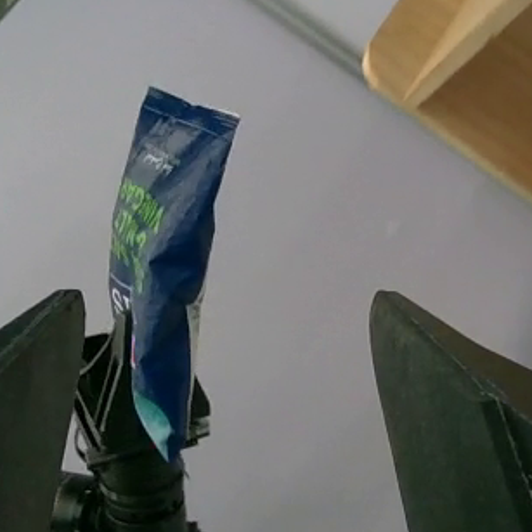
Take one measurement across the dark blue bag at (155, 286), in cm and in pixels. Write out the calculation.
Physical span ≈ 16.1 cm
Edge pixels: (136, 407), (186, 103)
Span in the image = √((186 - 136)² + (407 - 103)²) = 308 px
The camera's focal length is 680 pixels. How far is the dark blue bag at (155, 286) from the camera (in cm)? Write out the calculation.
Distance from the camera = focal length × physical span / span in the image = 680 × 16.1 / 308 = 35.5 cm
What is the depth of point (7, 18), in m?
0.991
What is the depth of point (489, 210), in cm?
106.6
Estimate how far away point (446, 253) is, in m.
1.030
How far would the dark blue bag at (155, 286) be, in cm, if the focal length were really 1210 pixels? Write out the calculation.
Distance from the camera = focal length × physical span / span in the image = 1210 × 16.1 / 308 = 63.2 cm
